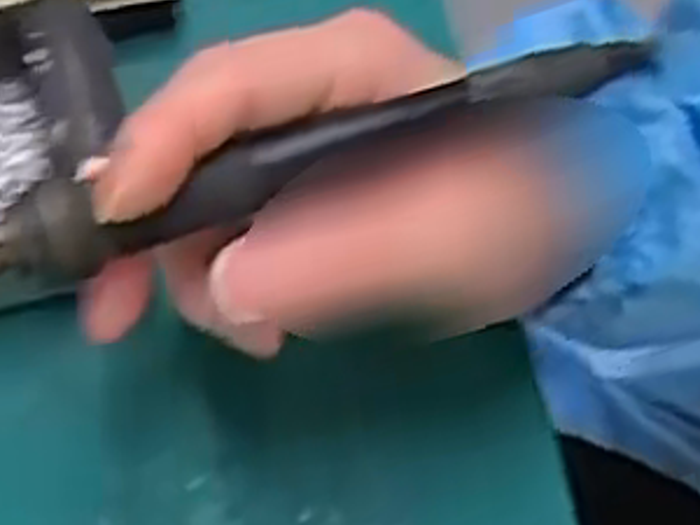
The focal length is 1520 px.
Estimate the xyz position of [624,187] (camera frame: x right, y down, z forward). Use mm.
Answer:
(64, -18, 363)

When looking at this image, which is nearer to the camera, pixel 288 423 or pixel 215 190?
pixel 215 190

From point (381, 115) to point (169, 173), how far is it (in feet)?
0.171

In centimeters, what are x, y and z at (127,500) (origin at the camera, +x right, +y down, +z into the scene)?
(-5.5, 5.8, 37.3)

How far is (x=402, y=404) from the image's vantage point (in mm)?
392

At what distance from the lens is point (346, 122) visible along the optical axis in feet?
1.076

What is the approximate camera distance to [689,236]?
365 millimetres

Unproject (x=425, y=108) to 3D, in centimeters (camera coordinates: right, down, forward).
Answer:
(1.6, -3.4, 33.2)

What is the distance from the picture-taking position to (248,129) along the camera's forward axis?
0.319 meters

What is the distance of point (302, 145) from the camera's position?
325mm

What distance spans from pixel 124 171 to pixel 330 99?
5.1 centimetres

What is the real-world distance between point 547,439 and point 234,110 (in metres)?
0.129

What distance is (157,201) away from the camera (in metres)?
0.305

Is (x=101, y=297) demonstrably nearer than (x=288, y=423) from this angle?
Yes

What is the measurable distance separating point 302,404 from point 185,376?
3.1cm

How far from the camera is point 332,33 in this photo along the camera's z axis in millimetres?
326

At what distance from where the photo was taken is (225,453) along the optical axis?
0.380m

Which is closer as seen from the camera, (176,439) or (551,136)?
(551,136)

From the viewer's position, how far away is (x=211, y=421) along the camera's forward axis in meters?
0.383

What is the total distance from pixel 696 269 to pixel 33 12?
185 mm

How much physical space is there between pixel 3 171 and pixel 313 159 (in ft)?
0.362
